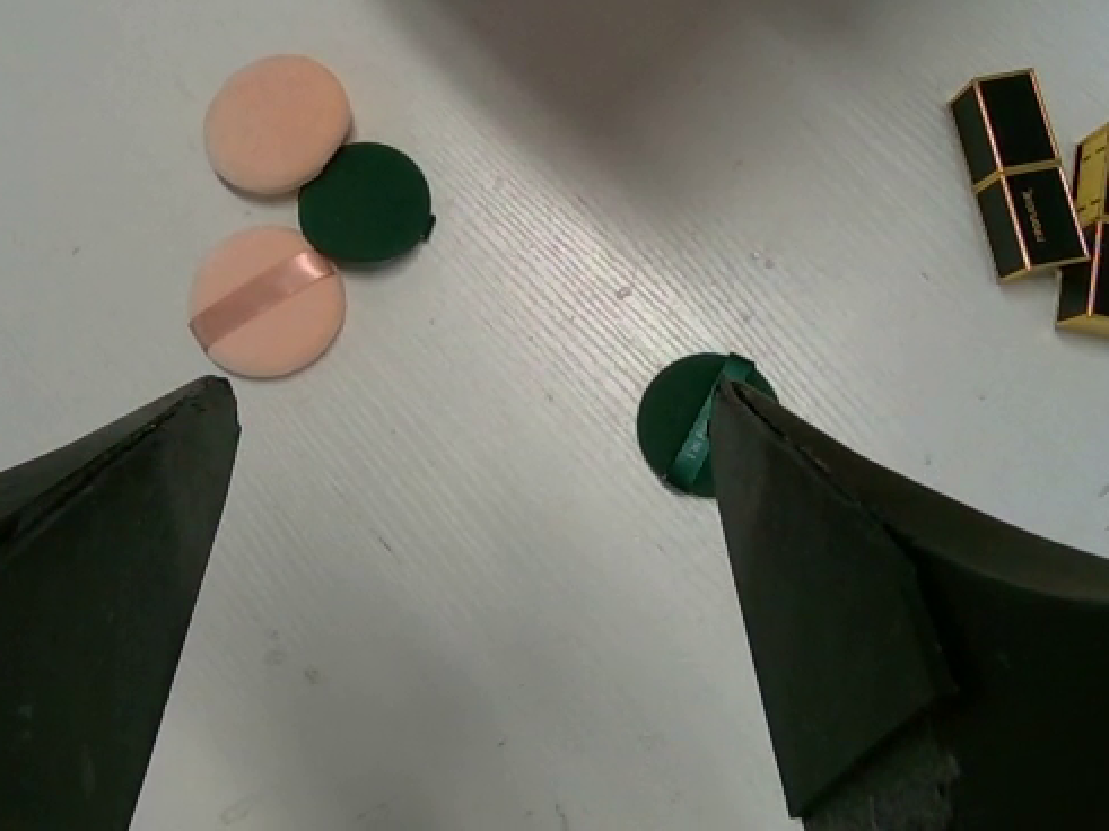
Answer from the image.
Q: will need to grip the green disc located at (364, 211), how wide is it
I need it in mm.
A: 49 millimeters
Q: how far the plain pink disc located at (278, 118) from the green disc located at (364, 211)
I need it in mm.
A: 52 millimeters
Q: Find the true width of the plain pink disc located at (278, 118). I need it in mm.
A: 59 millimeters
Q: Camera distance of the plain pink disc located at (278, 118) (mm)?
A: 349 millimeters
